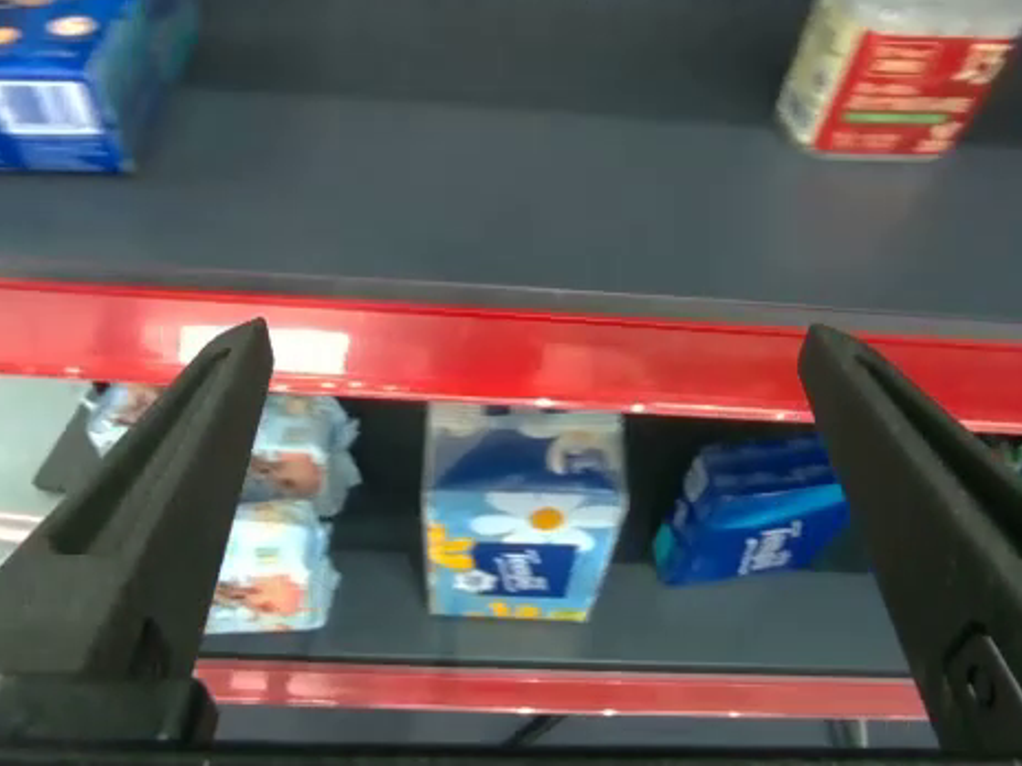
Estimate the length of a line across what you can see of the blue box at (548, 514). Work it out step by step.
Actual size: about 13.7 cm
Edge pixels: (424, 508), (622, 518)
Apparent size = sqrt((622 - 424)^2 + (518 - 508)^2) = 198 px
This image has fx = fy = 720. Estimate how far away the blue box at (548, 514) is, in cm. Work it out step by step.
Depth = focal length * actual size / apparent size = 720 * 13.7 / 198 = 49.8 cm
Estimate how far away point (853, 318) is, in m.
0.294
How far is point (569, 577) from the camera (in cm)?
56.9
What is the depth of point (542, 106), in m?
0.385
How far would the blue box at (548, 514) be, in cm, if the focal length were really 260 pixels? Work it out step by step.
Depth = focal length * actual size / apparent size = 260 * 13.7 / 198 = 18.0 cm
